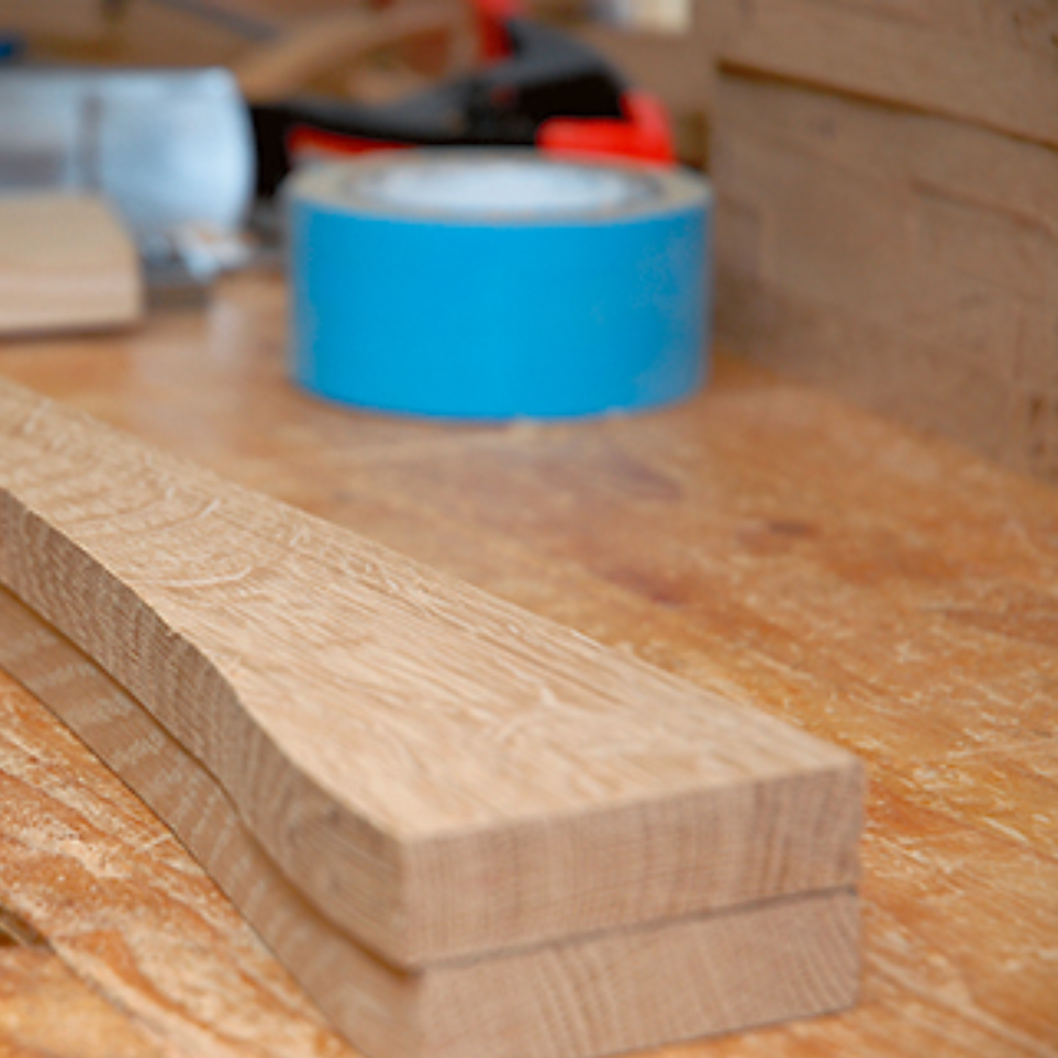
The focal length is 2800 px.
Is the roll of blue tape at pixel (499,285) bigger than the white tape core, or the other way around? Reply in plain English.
The roll of blue tape, by longest dimension.
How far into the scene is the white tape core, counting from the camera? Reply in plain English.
86.9 centimetres from the camera.
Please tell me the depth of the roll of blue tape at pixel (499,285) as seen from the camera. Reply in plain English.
81.4 centimetres, roughly.
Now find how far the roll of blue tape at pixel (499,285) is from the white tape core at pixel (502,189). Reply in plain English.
~6.5 centimetres
